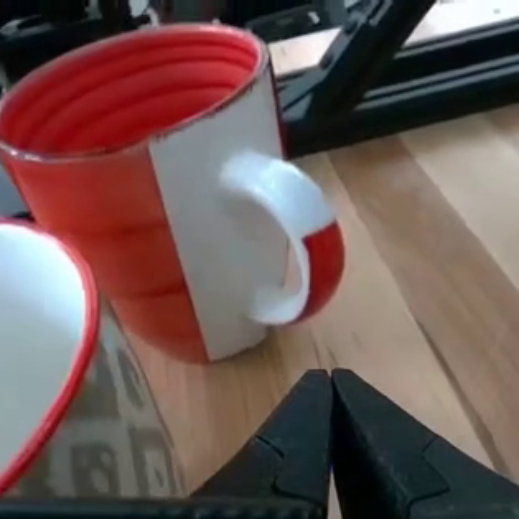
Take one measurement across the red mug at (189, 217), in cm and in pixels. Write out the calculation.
Real span ≈ 12.1 cm
Endpoints: (101, 41), (253, 345)
Span in pixels = sqrt((253 - 101)^2 + (345 - 41)^2) = 340 px
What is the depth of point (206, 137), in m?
0.137
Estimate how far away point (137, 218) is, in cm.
14.7
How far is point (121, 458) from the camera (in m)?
0.091
